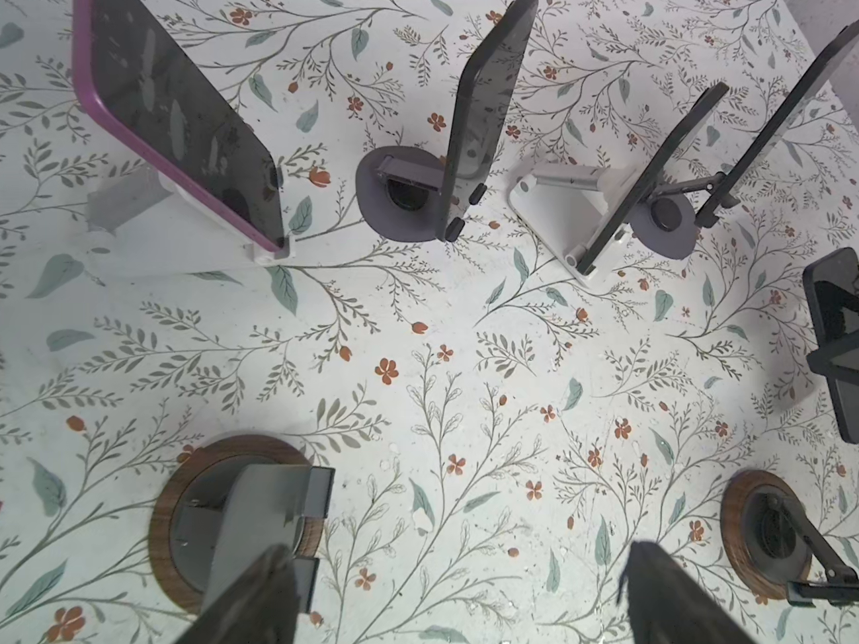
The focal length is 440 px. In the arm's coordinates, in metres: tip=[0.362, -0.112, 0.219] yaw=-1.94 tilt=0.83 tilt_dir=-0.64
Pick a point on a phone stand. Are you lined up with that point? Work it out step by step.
Phone stand: at (150, 234)
Where the gripper would land if lowered straight down: (370, 506)
Offset right in the image ≈ -0.147 m
Offset up in the image ≈ 0.153 m
Image right, in the arm's axes = (cos(yaw), sin(yaw)) = (cos(-1.94), sin(-1.94)) = (-0.361, -0.933)
Image up, in the arm's axes = (-sin(yaw), cos(yaw)) = (0.933, -0.361)
Move = offset right · image right + offset up · image up = -0.147 · (-0.361, -0.933) + 0.153 · (0.933, -0.361) = (0.196, 0.082) m
Target = tip + move = (0.362, -0.112) + (0.196, 0.082) = (0.558, -0.030) m
Length of the move = √(0.196² + 0.082²) = 0.212 m
Lined up (within 0.02 m)? 0.212 ≥ 0.02, so no
